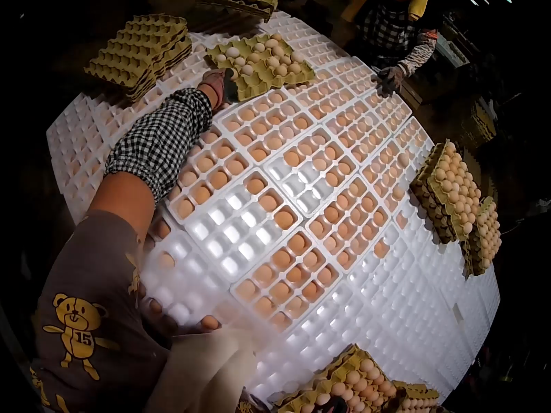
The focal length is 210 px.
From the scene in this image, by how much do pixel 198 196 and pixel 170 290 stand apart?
0.25 metres

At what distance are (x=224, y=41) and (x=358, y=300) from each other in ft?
3.27

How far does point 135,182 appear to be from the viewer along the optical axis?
0.18 metres

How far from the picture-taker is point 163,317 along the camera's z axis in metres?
0.42

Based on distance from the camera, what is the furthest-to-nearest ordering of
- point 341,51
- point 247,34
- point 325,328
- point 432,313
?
point 341,51
point 247,34
point 432,313
point 325,328

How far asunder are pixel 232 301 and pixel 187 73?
0.70m

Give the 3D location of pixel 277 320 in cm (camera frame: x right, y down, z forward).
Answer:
(0.5, 29.6, 49.1)

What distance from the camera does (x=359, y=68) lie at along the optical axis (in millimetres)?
699

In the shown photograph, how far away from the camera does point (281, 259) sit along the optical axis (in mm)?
521

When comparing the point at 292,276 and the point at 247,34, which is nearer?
the point at 292,276

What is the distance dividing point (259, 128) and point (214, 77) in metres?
0.24

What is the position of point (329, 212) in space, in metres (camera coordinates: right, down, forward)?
(0.146, 0.017, 0.561)

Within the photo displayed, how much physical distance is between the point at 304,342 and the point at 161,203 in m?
0.52

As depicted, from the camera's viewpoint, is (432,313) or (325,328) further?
(432,313)

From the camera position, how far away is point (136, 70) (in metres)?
0.41

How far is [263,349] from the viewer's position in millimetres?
442

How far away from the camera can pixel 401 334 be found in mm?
517

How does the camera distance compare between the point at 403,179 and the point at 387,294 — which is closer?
the point at 387,294

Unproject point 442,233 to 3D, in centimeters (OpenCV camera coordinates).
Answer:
(62.1, 10.0, 59.9)

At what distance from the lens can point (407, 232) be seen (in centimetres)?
59.6

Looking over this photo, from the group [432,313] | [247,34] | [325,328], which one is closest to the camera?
[325,328]

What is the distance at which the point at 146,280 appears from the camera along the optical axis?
42.8cm

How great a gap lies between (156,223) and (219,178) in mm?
202
